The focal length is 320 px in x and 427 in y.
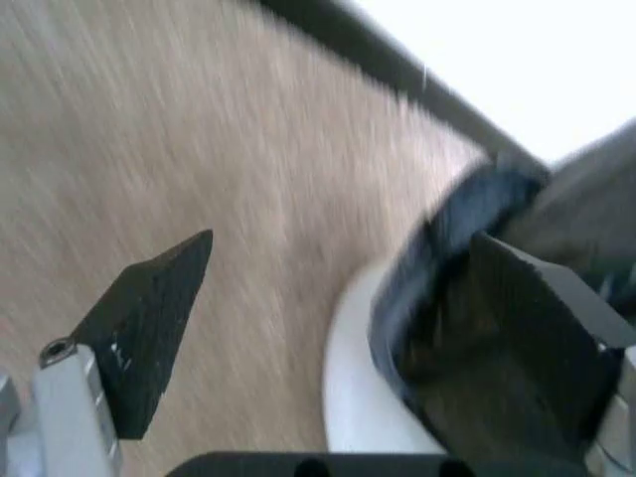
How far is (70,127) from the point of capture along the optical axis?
0.654 ft

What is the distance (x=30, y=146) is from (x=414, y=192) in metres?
0.426

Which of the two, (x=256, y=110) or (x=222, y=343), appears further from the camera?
(x=256, y=110)

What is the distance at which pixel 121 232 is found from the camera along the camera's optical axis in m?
0.210

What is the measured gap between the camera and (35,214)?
0.596ft

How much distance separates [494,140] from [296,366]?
593mm

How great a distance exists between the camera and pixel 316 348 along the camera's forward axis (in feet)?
1.004

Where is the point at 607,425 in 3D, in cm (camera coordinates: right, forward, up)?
(6.7, 7.4, -3.2)

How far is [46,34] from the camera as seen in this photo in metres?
0.199

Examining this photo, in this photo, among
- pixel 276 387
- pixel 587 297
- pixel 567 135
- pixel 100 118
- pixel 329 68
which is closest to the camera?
pixel 587 297

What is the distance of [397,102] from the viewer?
0.475m

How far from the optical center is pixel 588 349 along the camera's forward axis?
76 millimetres

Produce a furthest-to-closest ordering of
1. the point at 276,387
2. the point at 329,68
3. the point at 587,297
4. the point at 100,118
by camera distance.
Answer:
the point at 329,68, the point at 276,387, the point at 100,118, the point at 587,297

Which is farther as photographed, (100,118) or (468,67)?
(468,67)

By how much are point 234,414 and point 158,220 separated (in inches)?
4.82

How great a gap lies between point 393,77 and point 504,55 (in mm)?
153

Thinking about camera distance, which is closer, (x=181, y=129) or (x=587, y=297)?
(x=587, y=297)

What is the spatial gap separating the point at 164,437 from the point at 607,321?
233 millimetres

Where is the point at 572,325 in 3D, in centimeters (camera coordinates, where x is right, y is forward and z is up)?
(6.5, 8.0, -1.6)

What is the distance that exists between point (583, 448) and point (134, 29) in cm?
30.0

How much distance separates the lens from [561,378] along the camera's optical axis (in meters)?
0.083

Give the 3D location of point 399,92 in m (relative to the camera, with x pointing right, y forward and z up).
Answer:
(0.124, 0.473, 0.164)

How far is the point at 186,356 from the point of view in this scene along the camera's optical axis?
22.7 centimetres
